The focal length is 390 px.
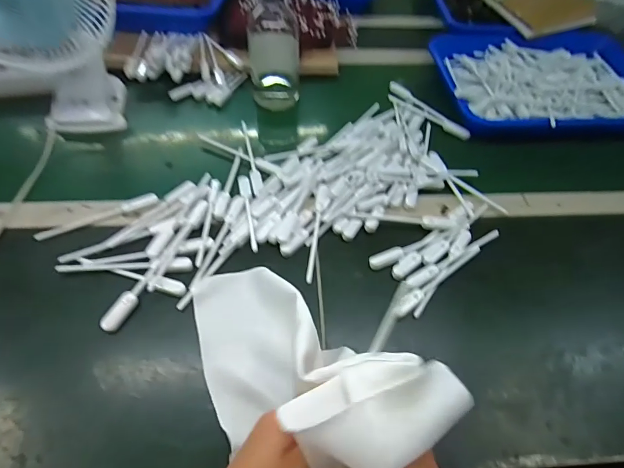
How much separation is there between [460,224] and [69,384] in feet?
1.55

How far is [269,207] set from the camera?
0.51 meters

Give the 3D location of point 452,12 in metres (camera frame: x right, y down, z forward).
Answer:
(0.295, -0.463, 0.850)

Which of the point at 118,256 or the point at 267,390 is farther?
the point at 118,256

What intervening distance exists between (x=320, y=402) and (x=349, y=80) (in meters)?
0.91

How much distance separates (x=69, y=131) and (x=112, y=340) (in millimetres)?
358

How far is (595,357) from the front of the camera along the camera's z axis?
40.6 cm

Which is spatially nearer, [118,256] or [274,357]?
[274,357]

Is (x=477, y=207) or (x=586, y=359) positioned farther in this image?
(x=477, y=207)

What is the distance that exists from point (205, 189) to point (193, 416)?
28.3 cm

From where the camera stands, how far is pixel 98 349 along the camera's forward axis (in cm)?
39.9

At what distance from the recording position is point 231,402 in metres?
0.36

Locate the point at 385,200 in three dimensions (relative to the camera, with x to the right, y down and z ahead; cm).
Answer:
(9.6, -4.3, 51.5)

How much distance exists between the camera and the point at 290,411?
0.826ft

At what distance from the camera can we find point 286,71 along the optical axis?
0.65 metres

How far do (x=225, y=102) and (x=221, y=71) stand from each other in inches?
2.74

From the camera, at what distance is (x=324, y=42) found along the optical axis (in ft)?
2.45

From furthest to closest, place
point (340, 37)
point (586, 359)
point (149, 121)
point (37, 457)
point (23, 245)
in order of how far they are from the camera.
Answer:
1. point (340, 37)
2. point (149, 121)
3. point (23, 245)
4. point (586, 359)
5. point (37, 457)

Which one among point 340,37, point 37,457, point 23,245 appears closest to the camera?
point 37,457

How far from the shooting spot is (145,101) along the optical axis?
2.328 ft

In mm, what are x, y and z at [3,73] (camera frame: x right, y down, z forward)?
(-481, -248, 637)

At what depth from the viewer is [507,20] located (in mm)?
794

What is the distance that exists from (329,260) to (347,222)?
2.19 inches
